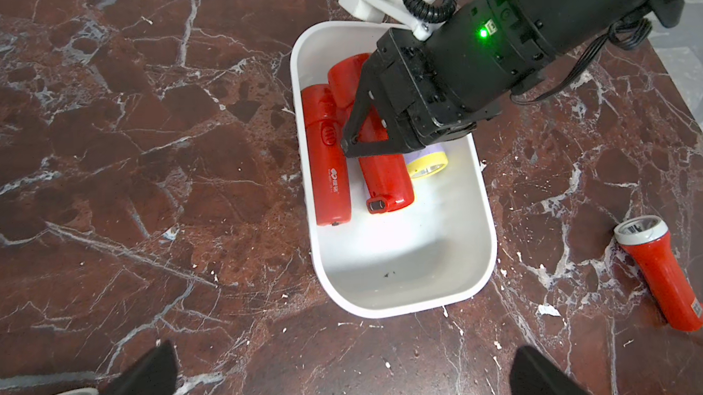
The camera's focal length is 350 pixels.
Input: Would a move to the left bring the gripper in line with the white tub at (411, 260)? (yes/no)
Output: No.
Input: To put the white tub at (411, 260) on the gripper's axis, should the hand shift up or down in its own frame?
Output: Down.
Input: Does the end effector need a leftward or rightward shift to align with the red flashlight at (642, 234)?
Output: Right.
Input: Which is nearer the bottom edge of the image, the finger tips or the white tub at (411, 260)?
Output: The finger tips.
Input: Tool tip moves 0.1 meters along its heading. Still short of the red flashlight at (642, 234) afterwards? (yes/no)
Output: Yes.
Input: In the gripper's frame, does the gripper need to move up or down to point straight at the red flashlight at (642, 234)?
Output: Down.
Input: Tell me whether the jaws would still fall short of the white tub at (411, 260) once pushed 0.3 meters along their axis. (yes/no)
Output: No.
